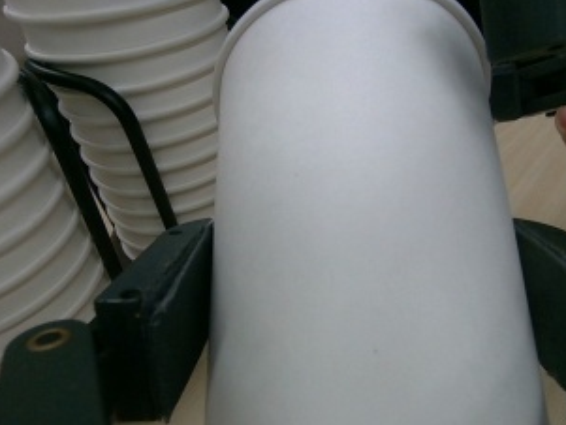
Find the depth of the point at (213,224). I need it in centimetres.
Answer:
9.8 centimetres or so.
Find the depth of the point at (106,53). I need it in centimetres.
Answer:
16.2 centimetres or so.
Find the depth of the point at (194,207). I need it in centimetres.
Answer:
21.0 centimetres or so.
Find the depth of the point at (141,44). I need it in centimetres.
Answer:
16.3 centimetres or so.
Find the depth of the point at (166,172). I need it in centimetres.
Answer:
19.4 centimetres or so.
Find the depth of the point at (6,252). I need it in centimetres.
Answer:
14.4 centimetres or so.
